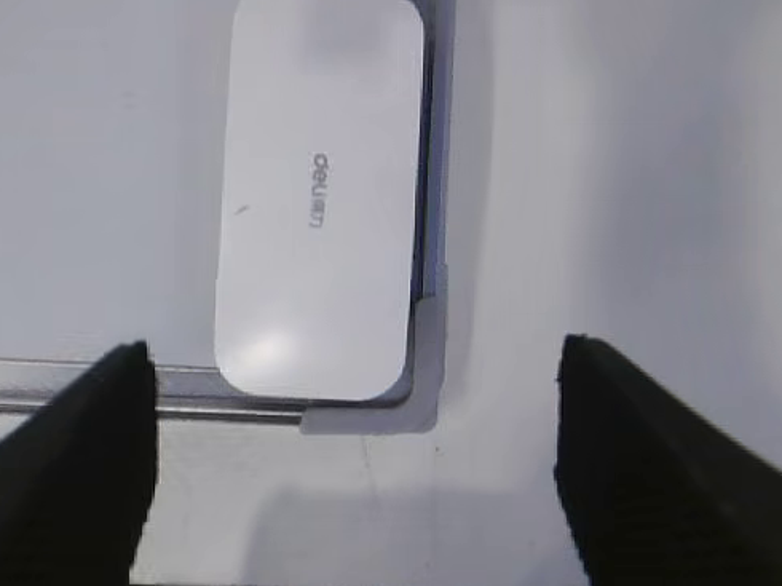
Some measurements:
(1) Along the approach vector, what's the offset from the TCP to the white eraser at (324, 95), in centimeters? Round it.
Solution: 14cm
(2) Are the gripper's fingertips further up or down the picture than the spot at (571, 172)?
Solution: down
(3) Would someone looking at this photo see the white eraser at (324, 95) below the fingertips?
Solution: no
